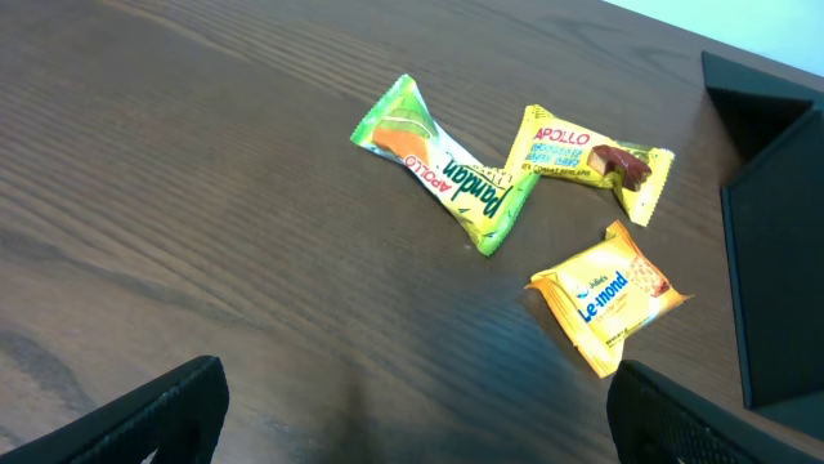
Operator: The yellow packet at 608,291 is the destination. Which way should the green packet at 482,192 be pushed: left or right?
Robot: Right.
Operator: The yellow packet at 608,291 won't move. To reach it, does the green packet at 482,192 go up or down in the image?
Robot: Down.
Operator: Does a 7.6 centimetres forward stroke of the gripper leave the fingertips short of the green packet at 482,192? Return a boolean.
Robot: True
